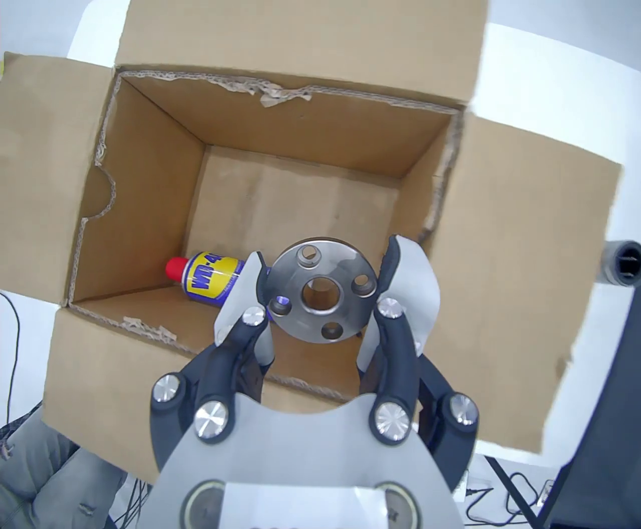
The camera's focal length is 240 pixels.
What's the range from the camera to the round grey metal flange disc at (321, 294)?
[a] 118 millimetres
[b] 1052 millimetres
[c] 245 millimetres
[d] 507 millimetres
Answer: [a]
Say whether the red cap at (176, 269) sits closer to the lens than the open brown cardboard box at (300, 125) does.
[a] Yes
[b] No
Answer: [b]
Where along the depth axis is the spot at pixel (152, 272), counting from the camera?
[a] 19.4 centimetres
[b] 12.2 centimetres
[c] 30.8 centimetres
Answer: [c]
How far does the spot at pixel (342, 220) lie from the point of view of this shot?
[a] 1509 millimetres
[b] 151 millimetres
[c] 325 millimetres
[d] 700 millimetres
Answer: [c]
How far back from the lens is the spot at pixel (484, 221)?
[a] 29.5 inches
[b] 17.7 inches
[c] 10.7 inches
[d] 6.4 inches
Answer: [d]
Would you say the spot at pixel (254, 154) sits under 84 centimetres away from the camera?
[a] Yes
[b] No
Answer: [a]
